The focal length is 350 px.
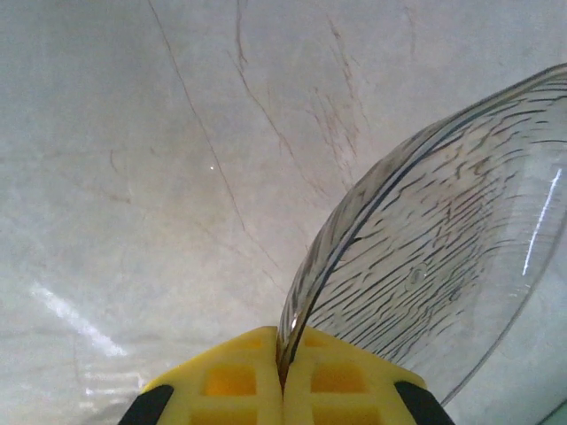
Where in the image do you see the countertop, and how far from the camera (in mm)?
[133, 177], 98 mm

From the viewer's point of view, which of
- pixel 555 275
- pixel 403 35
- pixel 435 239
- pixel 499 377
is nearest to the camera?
pixel 403 35

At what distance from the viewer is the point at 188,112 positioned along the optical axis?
96 millimetres

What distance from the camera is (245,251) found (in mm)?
122

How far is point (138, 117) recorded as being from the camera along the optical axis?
9.2cm

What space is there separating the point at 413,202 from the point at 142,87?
0.105 m

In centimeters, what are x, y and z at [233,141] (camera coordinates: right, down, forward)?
(-1.3, -2.2, 10.4)

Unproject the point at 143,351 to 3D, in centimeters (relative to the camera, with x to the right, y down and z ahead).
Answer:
(-4.8, 4.9, 12.4)

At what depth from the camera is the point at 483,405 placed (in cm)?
25.6

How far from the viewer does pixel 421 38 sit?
112 mm

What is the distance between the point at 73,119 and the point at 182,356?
9.1 cm

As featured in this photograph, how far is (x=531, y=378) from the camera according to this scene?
10.64 inches

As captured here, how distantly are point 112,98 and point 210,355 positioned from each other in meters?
0.067

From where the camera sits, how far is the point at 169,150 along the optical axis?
0.323 feet

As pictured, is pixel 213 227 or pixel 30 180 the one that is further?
pixel 213 227

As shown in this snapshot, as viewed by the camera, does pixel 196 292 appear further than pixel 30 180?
Yes

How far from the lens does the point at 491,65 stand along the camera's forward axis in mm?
127

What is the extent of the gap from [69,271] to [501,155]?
6.71 inches
